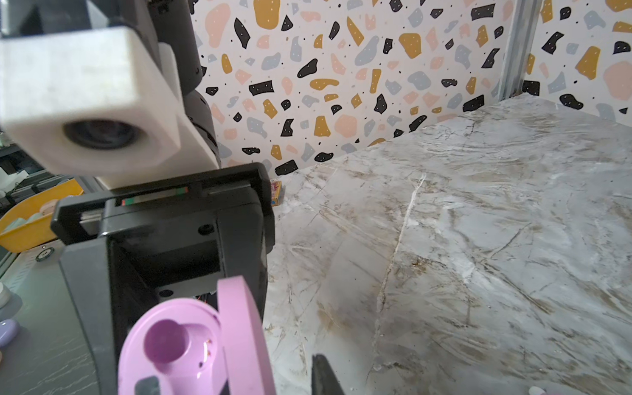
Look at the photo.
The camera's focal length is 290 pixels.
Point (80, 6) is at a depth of 6.0 cm.
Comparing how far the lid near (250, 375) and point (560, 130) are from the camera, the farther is point (560, 130).
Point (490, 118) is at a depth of 68.2 cm.
